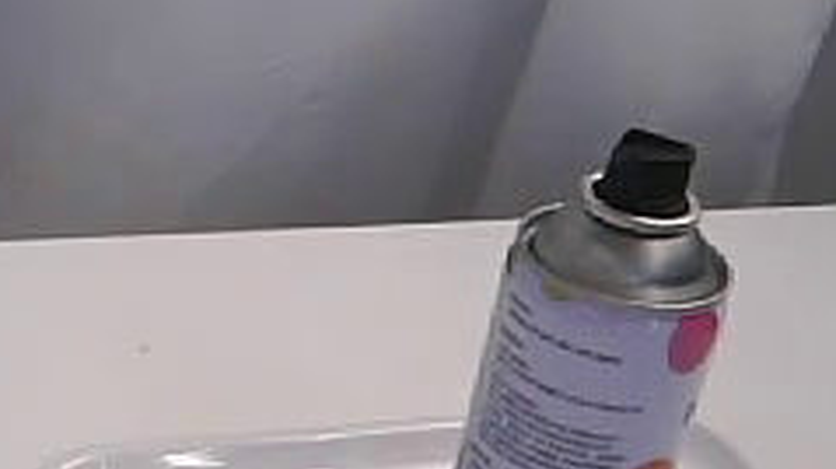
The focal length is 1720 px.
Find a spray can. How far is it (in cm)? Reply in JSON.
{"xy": [578, 467], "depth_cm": 48.7}
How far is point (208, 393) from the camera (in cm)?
66.8
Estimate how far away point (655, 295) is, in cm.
45.6
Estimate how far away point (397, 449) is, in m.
0.64
